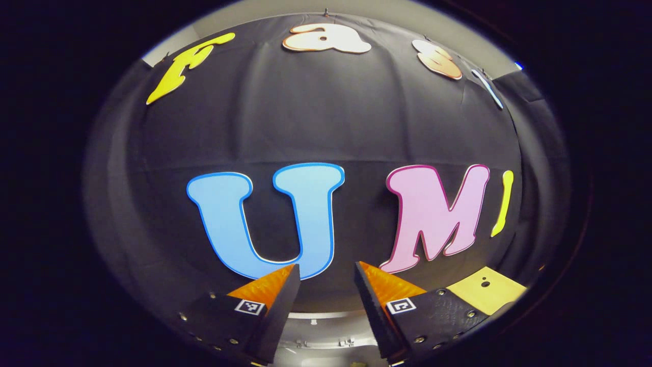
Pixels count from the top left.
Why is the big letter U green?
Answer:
The big letter U is actually blue, not green.
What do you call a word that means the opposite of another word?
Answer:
It is called an antonym.
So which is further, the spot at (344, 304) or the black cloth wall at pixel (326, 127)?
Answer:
spot at (344, 304)
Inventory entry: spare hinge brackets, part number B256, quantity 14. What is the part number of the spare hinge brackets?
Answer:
The part number is B256.
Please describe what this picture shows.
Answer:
A fisheye view from a gripper with two pointed fingers shows large colourful letters on a dark cloth backdrop.
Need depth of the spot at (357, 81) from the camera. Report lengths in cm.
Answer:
29.1
